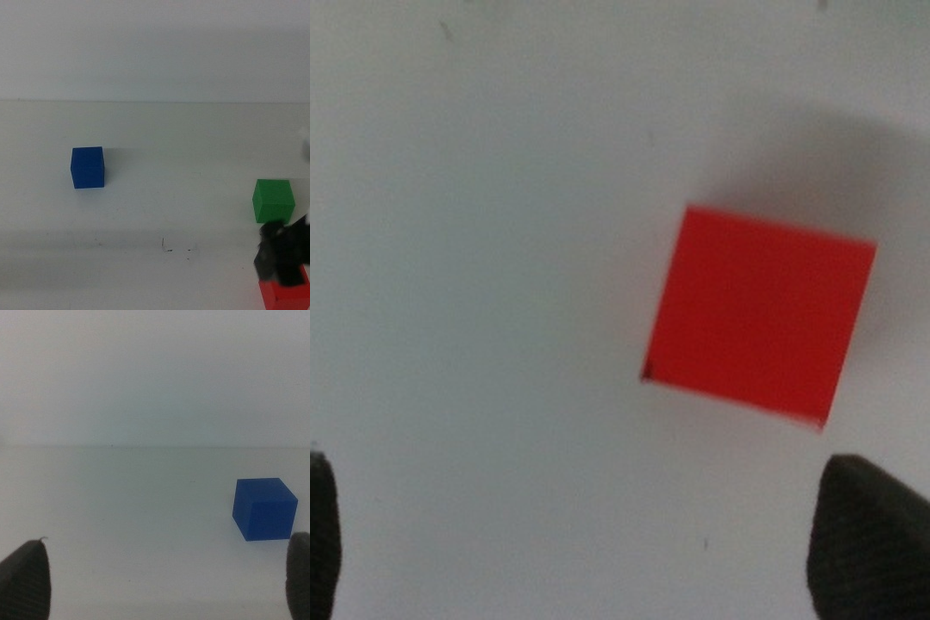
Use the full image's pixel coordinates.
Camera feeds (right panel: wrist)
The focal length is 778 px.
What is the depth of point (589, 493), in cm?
27.1
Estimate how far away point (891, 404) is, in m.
0.250
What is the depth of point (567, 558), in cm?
27.4
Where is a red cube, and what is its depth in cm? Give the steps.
Location: (758, 314)
Edges: (664, 286), (851, 336)
Apparent size = √((851 − 664)² + (336 − 286)²) = 194 px
Real size ≈ 4.8 cm
Depth = focal length × real size ÷ apparent size = 778 × 4.8 ÷ 194 = 19.2 cm
